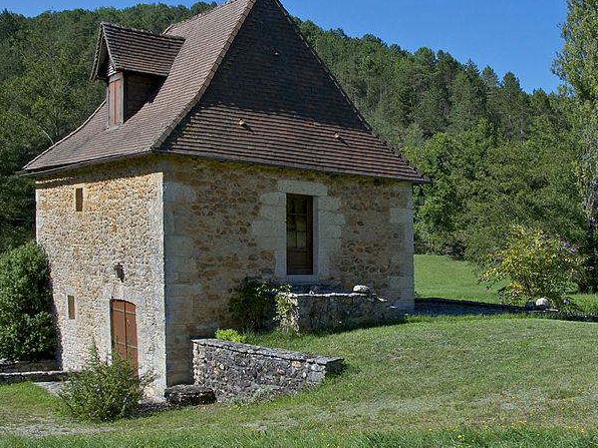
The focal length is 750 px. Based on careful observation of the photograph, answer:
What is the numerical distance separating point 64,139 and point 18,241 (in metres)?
10.8

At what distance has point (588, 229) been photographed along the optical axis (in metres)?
33.5

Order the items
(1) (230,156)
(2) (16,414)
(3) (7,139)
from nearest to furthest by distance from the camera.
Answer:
1. (2) (16,414)
2. (1) (230,156)
3. (3) (7,139)

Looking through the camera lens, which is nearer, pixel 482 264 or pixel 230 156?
pixel 230 156

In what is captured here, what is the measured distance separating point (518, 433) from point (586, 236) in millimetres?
28591

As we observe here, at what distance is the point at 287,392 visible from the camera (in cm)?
1148

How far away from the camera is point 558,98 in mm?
34485

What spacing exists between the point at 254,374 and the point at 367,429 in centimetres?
403

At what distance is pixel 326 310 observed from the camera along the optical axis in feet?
47.7

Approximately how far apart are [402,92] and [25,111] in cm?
4205

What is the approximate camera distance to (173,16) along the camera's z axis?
6507cm

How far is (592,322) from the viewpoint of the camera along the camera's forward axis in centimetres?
1613

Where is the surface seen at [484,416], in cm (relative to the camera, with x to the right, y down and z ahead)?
(215, 224, 859)

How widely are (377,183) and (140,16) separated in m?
52.3

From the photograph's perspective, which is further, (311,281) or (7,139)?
(7,139)

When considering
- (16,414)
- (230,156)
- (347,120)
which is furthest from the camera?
(347,120)

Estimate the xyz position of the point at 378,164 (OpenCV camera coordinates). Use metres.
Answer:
(1.84, -1.36, 17.07)

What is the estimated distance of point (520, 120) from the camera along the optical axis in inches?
2713

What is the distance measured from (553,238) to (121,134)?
1048 cm

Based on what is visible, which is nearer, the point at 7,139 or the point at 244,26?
the point at 244,26

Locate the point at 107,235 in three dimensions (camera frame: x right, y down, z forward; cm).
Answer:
(-403, 22, 1645)

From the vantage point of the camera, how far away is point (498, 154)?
4409 centimetres

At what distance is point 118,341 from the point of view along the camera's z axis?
16.3 metres
